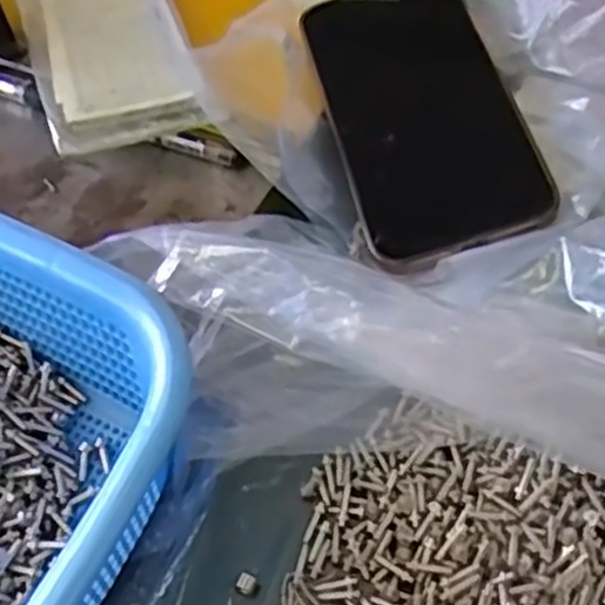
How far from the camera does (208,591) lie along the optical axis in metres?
0.281

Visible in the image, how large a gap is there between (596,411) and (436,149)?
5.19 inches

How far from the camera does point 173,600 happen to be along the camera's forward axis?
0.908 ft

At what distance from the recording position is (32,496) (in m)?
0.299

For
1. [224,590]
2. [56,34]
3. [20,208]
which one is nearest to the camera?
[224,590]

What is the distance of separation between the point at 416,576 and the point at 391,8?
0.268m

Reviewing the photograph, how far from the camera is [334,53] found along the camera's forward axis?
403 millimetres

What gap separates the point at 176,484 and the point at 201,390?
35 mm

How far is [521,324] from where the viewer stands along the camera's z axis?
306mm

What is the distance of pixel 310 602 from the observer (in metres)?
0.282

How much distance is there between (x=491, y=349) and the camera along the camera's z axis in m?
0.306

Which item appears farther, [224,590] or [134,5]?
[134,5]

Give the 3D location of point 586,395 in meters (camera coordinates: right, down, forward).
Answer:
(0.102, 0.033, 0.302)

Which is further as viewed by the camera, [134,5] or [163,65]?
[134,5]

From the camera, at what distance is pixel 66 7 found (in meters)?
0.432

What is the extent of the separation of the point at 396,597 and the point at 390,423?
66 millimetres

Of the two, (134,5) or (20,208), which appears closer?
(20,208)

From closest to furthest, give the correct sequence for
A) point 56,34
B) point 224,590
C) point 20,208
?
point 224,590, point 20,208, point 56,34

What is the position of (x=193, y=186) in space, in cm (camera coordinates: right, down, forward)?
(-4.8, -5.1, 37.4)

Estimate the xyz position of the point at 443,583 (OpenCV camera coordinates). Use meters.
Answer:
(0.047, 0.094, 0.277)

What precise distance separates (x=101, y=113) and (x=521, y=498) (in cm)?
23.6

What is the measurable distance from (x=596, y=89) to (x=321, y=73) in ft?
0.401

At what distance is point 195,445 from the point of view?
0.293m
